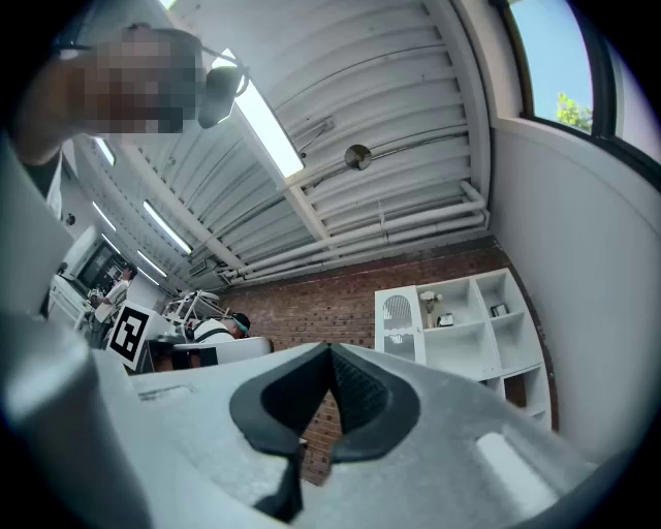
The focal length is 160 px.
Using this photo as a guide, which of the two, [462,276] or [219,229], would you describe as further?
[219,229]

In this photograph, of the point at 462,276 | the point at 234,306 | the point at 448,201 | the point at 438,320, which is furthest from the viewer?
the point at 234,306

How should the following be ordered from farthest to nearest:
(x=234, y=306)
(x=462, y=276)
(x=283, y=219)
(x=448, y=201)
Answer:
(x=234, y=306) > (x=283, y=219) > (x=448, y=201) > (x=462, y=276)

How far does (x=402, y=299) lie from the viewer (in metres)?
1.079

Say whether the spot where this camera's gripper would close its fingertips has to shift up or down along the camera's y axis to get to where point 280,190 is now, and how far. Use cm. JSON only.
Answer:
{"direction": "up", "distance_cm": 82.3}

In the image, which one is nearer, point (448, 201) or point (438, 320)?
point (438, 320)

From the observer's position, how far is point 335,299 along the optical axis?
181.1 centimetres

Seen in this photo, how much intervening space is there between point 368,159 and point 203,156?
2082 mm

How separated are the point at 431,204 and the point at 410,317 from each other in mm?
1417

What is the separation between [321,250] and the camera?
2021 millimetres

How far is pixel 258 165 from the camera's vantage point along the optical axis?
5.153ft

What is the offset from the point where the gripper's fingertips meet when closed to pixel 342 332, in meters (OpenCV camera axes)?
(0.108, 0.644, 1.389)

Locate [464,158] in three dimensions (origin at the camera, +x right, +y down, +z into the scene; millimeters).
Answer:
(1386, -1099, 1164)

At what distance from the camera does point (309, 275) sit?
91.29 inches

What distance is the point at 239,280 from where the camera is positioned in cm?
276.7

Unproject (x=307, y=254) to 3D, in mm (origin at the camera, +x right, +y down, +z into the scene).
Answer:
(-339, -113, 2091)

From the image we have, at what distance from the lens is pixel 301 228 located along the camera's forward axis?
7.353ft

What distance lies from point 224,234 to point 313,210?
6.098 feet

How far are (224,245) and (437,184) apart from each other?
3619 millimetres

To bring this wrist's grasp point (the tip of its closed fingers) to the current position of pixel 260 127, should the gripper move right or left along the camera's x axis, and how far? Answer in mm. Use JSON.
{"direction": "left", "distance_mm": 546}

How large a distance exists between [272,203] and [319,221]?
70.2 centimetres

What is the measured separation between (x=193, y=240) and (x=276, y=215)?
2.221 metres

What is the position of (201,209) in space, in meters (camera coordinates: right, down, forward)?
(-2.225, -0.919, 2.135)

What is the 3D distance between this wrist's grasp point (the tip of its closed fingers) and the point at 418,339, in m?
1.013

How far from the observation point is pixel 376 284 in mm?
1682

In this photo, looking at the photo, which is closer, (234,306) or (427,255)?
(427,255)

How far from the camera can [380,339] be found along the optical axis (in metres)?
0.964
